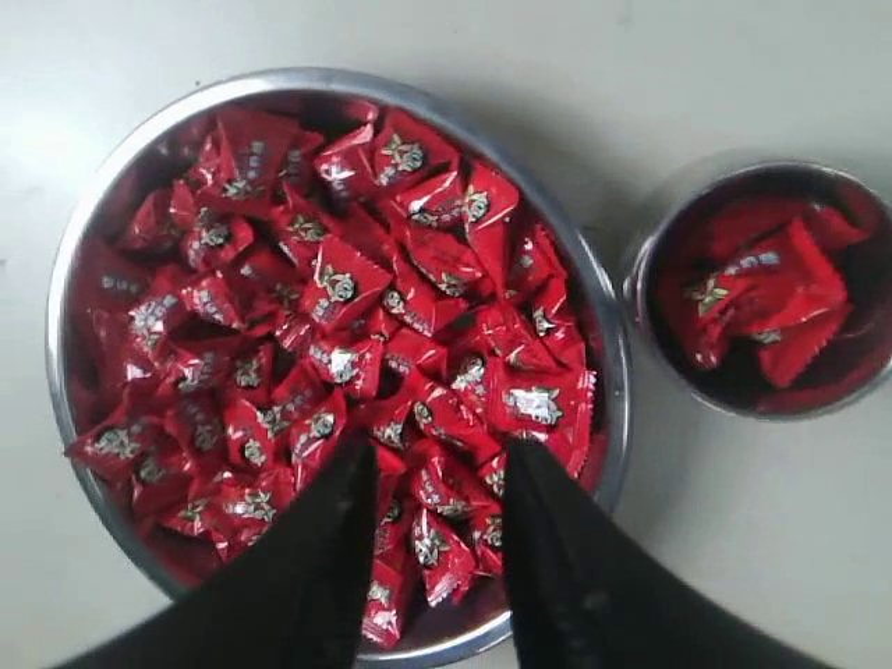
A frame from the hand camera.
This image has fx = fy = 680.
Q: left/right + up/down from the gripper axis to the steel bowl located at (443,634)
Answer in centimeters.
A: right 0.2; down 14.3
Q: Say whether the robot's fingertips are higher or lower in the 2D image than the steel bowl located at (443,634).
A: higher
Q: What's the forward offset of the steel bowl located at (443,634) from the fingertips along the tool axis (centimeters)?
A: 10.7
